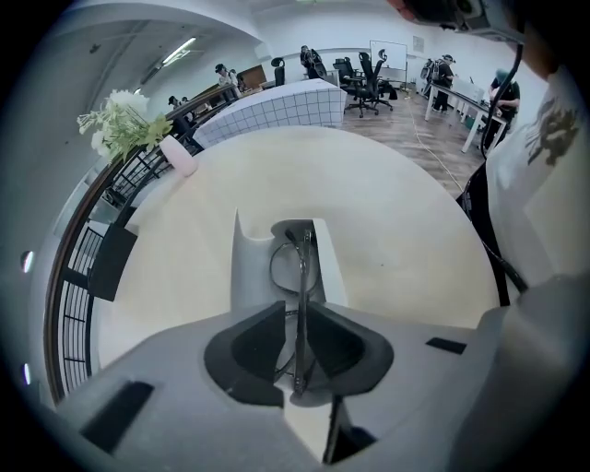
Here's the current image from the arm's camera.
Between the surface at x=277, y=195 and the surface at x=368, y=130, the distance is 2.168 metres.
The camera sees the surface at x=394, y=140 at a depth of 1.327 metres.
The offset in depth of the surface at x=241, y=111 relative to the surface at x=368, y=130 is -0.852 metres.
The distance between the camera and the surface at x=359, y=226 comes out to 0.156 metres.
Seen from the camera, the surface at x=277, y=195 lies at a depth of 0.204 metres.
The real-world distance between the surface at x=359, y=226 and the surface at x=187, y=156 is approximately 0.443 metres.
